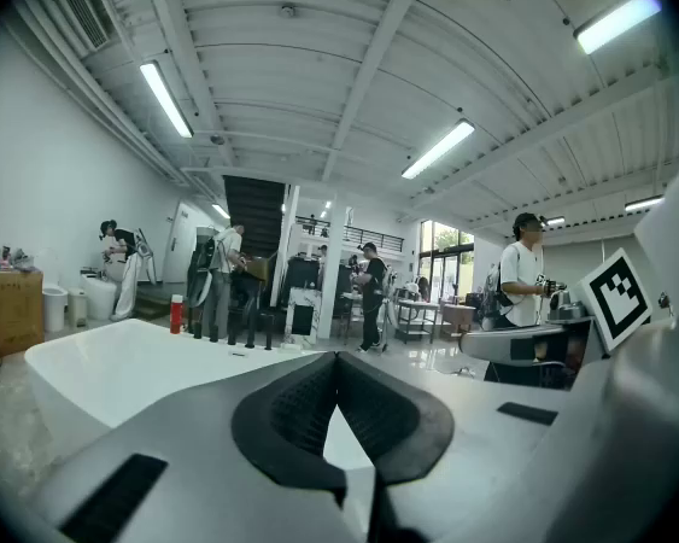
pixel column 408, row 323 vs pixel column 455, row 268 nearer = pixel column 408, row 323
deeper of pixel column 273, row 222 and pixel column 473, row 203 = pixel column 273, row 222
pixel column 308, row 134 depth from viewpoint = 2.43 m
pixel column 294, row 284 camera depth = 3.58 m
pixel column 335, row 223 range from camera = 3.61 m
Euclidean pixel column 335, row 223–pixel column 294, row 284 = 1.47 m
